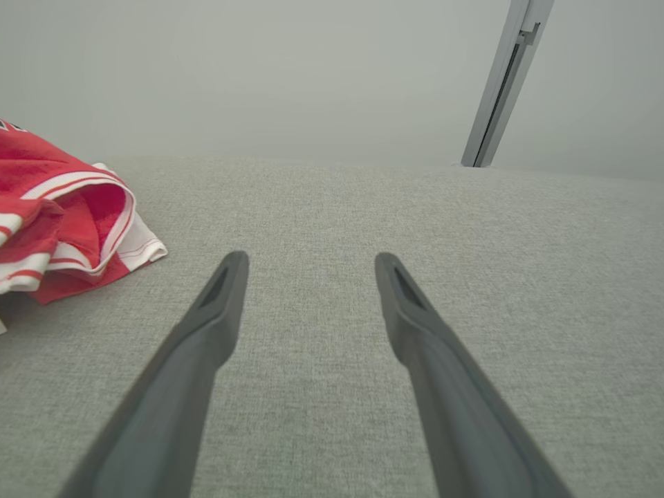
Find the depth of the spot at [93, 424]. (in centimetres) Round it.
15 centimetres.

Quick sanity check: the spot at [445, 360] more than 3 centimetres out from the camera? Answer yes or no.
Yes.

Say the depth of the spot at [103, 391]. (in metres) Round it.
0.16 metres.

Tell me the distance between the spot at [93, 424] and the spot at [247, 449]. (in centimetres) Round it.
7 centimetres.

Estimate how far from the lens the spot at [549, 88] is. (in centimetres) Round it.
61 centimetres.

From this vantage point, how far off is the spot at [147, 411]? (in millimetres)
60 millimetres.

